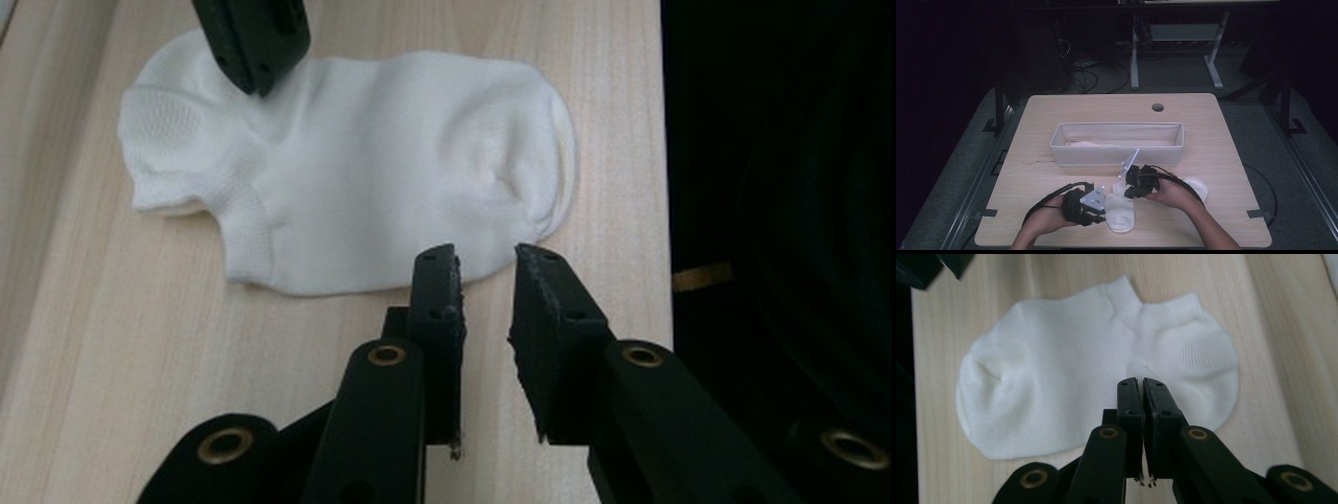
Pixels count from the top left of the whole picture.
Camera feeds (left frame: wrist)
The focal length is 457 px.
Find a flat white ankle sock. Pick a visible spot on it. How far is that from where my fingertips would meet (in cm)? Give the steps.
Where the fingertips would meet: pixel (487, 278), depth ≈ 11.2 cm
Flat white ankle sock: pixel (358, 166), depth ≈ 15.7 cm
Ahead = object depth - fingertip depth = 15.7 - 11.2 = 4.5 cm
Right of the fingertips ≈ -4.0 cm
Down from the fingertips ≈ -3.6 cm
Total distance = √(ahead² + right² + down²) = √(4.5² + (-4.0)² + (-3.6)²) = 7.0 cm
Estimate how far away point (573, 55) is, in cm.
16.4
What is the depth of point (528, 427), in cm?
13.8
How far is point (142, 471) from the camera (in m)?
0.137
